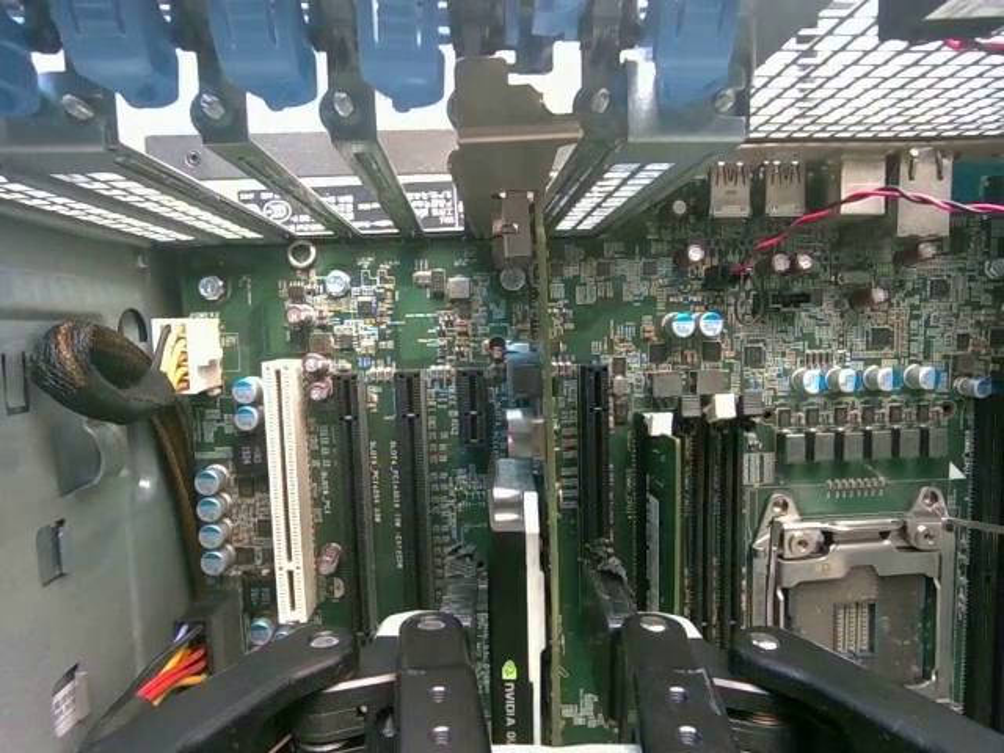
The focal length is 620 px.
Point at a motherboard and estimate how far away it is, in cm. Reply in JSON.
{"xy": [761, 443], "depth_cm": 21.7}
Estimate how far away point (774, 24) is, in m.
0.099
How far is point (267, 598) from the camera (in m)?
0.211
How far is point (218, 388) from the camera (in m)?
0.205
